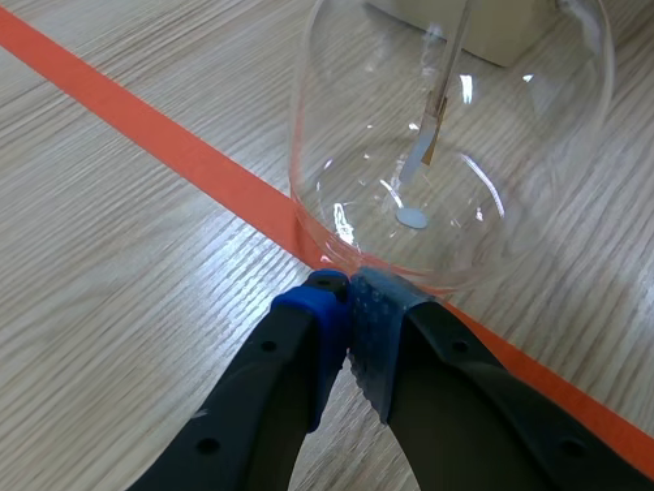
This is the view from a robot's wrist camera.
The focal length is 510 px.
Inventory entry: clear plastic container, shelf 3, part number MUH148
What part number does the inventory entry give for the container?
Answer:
The part number given is MUH148.
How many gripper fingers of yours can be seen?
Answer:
Two fingers
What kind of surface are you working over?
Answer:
It is a light surface with a wood-grain pattern.
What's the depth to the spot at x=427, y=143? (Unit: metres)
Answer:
0.225 m.
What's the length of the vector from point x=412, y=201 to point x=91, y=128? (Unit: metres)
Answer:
0.142 m.
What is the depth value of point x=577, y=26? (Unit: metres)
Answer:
0.286 m.
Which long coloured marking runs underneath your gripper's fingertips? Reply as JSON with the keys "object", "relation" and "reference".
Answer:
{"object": "orange-red stripe", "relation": "under", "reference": "gripper fingertips"}
